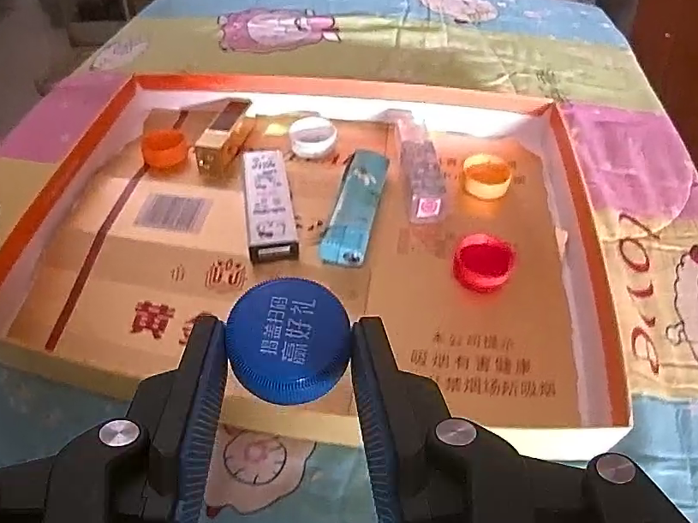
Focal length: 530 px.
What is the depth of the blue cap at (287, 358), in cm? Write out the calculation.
Physical size: about 3.0 cm
Edges: (287, 277), (287, 404)
Size in pixels = 404 - 277 = 127 px
Distance from the camera = focal length * physical size / size in pixels = 530 * 3.0 / 127 = 12.5 cm
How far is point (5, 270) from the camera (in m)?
0.25
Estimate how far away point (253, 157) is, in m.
0.31
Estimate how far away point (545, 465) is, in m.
0.07
